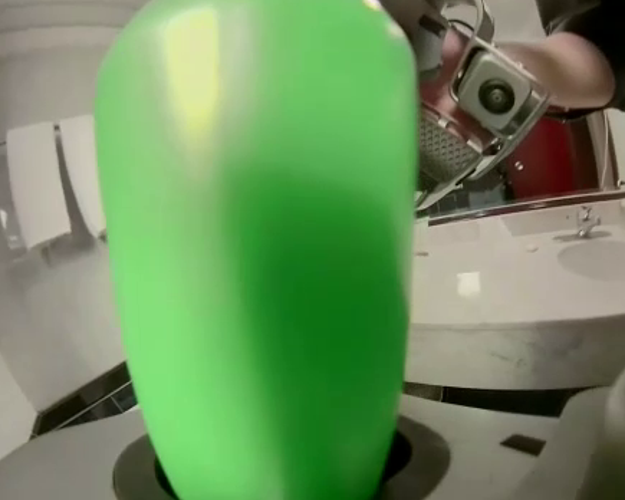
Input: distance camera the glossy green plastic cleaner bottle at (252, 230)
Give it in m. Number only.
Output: 0.04
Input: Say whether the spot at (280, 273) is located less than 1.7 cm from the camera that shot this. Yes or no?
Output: no
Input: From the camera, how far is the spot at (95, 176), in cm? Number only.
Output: 40
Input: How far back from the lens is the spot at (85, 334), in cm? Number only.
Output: 38
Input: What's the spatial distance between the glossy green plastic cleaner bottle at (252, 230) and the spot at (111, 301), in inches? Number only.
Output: 29
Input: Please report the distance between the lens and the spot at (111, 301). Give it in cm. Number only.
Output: 46
